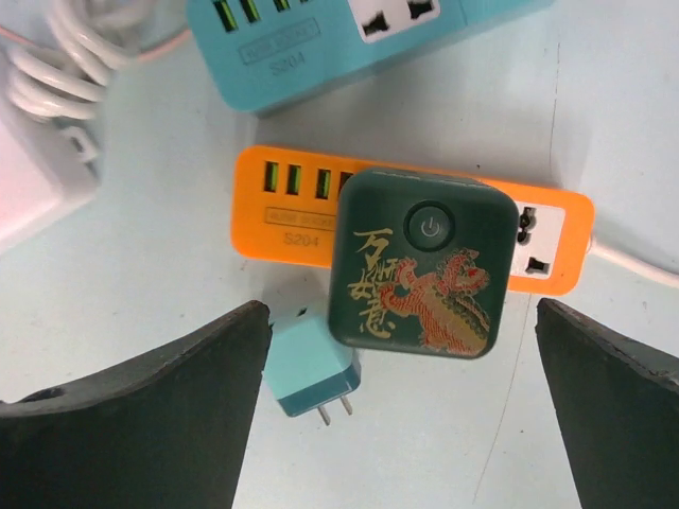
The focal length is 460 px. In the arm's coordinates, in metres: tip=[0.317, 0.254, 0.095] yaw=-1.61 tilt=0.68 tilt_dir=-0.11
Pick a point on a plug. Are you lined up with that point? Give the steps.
Plug: at (311, 373)
Where the gripper would land if it went straight down: (402, 308)
Gap right in the image ≈ -0.040 m
Gap up in the image ≈ -0.052 m
Image right, in the arm's axes = (cos(yaw), sin(yaw)) = (cos(-1.61), sin(-1.61)) = (-0.039, -0.999)
Image up, in the arm's axes = (-sin(yaw), cos(yaw)) = (0.999, -0.039)
Move = gap right · image right + gap up · image up = -0.040 · (-0.039, -0.999) + (-0.052) · (0.999, -0.039) = (-0.050, 0.042) m
Target = tip + move = (0.317, 0.254) + (-0.050, 0.042) = (0.267, 0.296) m
Distance to move = √((-0.050)² + 0.042²) = 0.065 m
Lined up (within 0.02 m)? 0.065 ≥ 0.02, so no
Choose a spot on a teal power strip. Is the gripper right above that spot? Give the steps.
Teal power strip: at (285, 48)
Where the gripper would land if it went straight down: (402, 308)
Gap right in the image ≈ -0.043 m
Gap up in the image ≈ 0.091 m
Image right, in the arm's axes = (cos(yaw), sin(yaw)) = (cos(-1.61), sin(-1.61)) = (-0.039, -0.999)
Image up, in the arm's axes = (-sin(yaw), cos(yaw)) = (0.999, -0.039)
Move = gap right · image right + gap up · image up = -0.043 · (-0.039, -0.999) + 0.091 · (0.999, -0.039) = (0.093, 0.039) m
Target = tip + move = (0.317, 0.254) + (0.093, 0.039) = (0.410, 0.293) m
Distance to move = √(0.093² + 0.039²) = 0.101 m
Lined up (within 0.02 m)? 0.101 ≥ 0.02, so no
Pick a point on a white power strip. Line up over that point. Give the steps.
White power strip: at (23, 180)
Where the gripper would land if it went straight down: (402, 308)
Gap right in the image ≈ -0.150 m
Gap up in the image ≈ 0.040 m
Image right, in the arm's axes = (cos(yaw), sin(yaw)) = (cos(-1.61), sin(-1.61)) = (-0.039, -0.999)
Image up, in the arm's axes = (-sin(yaw), cos(yaw)) = (0.999, -0.039)
Move = gap right · image right + gap up · image up = -0.150 · (-0.039, -0.999) + 0.040 · (0.999, -0.039) = (0.046, 0.148) m
Target = tip + move = (0.317, 0.254) + (0.046, 0.148) = (0.363, 0.402) m
Distance to move = √(0.046² + 0.148²) = 0.155 m
Lined up before the move (within 0.02 m)? 0.155 ≥ 0.02, so no
